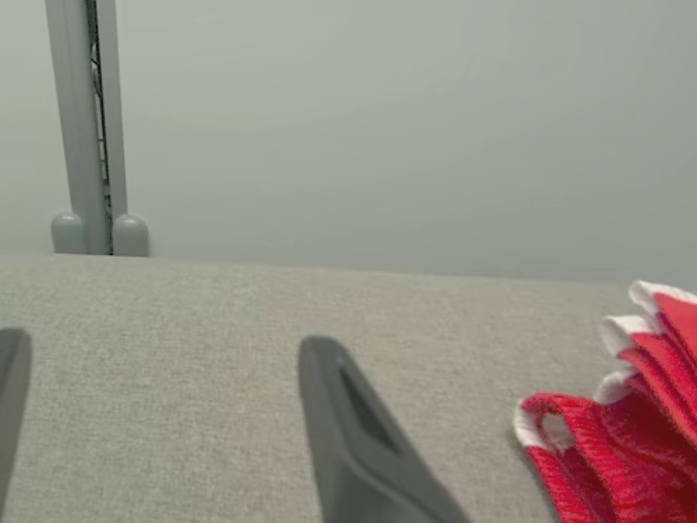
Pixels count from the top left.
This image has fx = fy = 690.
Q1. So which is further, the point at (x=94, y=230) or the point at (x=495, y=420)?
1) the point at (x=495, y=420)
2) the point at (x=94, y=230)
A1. 2

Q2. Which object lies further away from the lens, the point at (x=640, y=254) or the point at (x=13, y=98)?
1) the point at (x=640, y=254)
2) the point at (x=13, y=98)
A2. 1

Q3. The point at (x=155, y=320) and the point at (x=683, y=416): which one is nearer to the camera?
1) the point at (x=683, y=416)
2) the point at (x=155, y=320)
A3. 1

